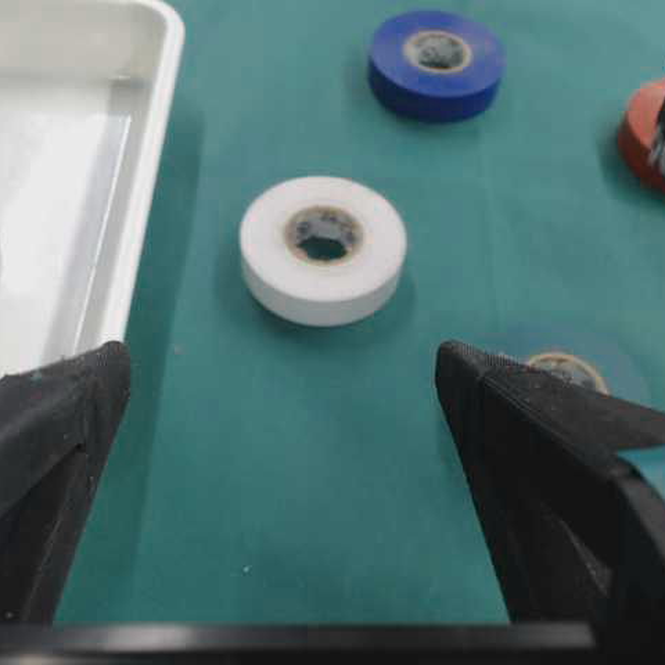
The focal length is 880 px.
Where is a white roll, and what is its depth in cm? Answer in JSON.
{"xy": [323, 243], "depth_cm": 42.0}
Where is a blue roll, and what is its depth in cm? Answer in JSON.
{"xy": [434, 61], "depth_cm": 49.1}
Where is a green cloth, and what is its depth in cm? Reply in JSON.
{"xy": [283, 485], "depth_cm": 35.0}
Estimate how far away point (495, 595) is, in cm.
32.7
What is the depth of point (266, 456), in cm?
35.7
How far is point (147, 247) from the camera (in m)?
0.42
